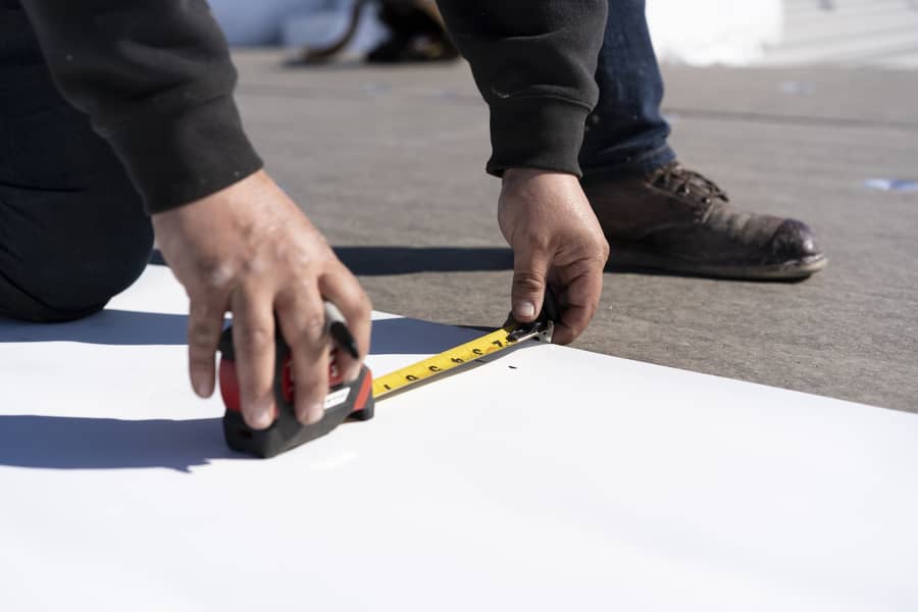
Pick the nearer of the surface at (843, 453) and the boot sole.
surface at (843, 453)
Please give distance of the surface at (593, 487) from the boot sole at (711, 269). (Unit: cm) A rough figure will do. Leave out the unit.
53
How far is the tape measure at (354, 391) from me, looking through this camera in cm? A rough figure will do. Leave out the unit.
115
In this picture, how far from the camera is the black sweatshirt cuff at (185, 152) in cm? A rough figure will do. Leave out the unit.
101
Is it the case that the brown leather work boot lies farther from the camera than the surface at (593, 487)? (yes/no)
Yes.
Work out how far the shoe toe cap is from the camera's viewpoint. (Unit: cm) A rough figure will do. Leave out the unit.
154
